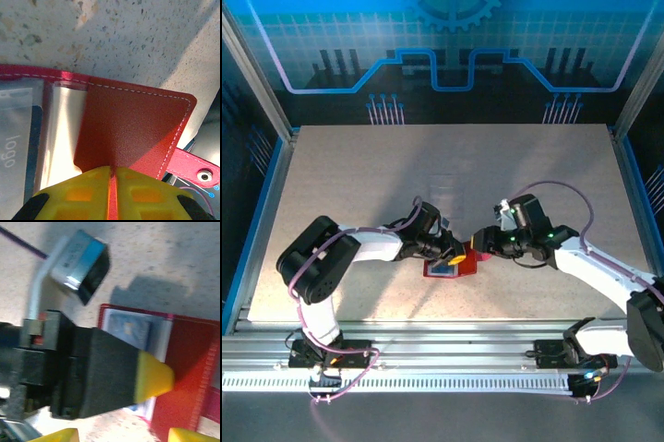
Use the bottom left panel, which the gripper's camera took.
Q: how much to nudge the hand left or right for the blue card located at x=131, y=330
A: 8 mm to the right
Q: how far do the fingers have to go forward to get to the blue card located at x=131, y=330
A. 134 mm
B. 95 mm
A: A
